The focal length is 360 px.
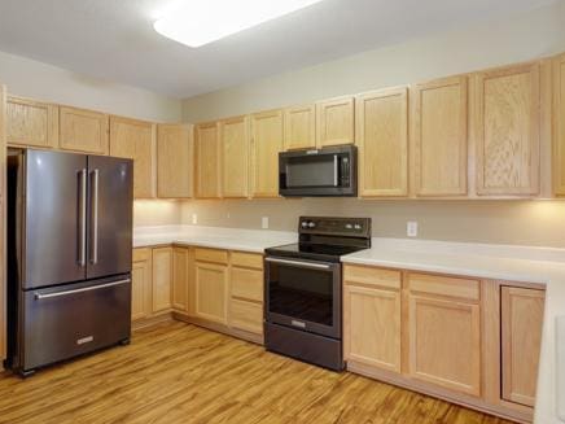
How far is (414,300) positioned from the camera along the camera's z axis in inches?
96.2

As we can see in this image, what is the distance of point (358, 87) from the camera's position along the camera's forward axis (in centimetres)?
323

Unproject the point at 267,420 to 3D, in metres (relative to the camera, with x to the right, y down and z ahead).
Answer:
(-0.09, 1.24, 2.17)

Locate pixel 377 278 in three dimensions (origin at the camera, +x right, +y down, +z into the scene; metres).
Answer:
(0.67, 0.47, 2.58)

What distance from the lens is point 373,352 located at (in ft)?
8.58

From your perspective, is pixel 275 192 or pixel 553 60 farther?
pixel 275 192

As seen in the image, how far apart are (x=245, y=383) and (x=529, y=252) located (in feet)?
7.14

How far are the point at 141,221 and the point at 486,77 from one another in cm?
362

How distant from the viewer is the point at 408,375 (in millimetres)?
2486

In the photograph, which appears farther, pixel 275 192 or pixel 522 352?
pixel 275 192

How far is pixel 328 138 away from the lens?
3099 mm

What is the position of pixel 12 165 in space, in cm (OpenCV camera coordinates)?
(-210, -36, 276)

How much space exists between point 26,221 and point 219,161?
70.7 inches

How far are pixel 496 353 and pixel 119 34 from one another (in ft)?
11.2

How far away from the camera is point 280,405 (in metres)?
2.33

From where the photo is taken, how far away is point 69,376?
268 cm

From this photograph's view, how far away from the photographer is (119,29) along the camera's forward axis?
2.68 m

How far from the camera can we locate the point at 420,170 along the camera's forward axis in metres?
2.68

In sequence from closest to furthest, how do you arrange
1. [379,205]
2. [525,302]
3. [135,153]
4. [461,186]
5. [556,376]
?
[556,376]
[525,302]
[461,186]
[379,205]
[135,153]

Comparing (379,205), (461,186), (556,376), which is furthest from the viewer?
(379,205)

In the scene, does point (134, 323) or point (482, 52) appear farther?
point (134, 323)

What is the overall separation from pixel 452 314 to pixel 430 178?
3.11 ft

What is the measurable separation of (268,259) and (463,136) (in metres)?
1.76
